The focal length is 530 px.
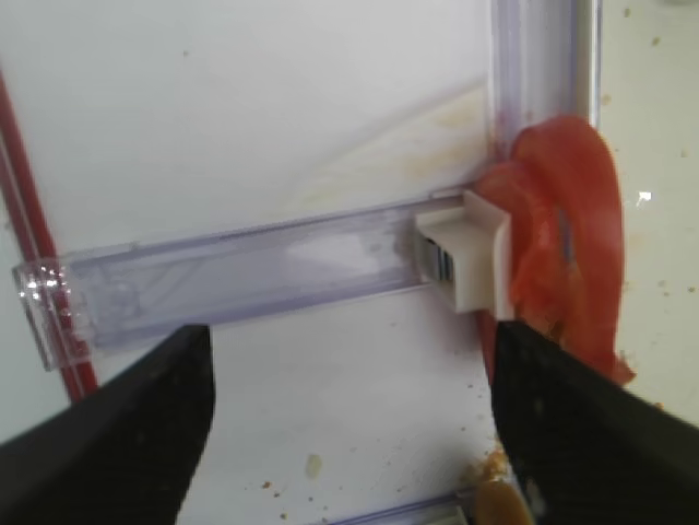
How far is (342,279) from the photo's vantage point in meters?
0.200

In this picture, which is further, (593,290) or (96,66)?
(96,66)

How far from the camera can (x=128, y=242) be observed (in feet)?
0.605

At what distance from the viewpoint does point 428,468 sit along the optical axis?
0.761 feet

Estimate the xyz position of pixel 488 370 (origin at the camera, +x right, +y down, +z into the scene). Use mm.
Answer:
(51, 50, 201)

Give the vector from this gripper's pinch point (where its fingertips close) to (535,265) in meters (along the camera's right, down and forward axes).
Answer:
(0.049, -0.020, 0.025)

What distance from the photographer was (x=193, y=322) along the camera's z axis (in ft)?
0.644

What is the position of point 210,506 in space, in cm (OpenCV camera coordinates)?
(-5.8, 11.1, 22.1)

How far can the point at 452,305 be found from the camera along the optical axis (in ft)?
0.538

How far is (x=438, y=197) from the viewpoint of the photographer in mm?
195

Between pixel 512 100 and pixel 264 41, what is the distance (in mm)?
87

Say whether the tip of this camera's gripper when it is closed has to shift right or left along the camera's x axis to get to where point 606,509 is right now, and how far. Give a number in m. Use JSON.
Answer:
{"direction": "right", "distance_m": 0.034}

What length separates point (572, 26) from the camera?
18.3 centimetres

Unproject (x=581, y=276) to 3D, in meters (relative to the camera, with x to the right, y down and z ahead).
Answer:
(0.060, 0.010, 0.140)

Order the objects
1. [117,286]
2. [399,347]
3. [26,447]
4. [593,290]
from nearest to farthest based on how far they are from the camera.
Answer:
[26,447]
[593,290]
[117,286]
[399,347]

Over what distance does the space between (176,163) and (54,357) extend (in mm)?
83

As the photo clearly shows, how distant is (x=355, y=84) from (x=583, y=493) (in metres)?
0.138

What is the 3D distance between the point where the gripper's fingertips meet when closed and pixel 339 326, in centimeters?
8.5

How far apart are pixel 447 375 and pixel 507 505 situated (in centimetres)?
5.0

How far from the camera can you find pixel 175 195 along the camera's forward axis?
0.597ft

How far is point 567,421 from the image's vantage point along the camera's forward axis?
0.280 ft

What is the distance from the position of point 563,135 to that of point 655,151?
7.7cm

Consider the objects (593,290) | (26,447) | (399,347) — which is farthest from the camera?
(399,347)

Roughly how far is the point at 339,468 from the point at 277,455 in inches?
1.05

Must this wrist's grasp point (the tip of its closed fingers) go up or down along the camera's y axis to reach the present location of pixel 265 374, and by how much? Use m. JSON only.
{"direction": "down", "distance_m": 0.025}

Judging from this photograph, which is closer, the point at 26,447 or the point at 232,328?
the point at 26,447
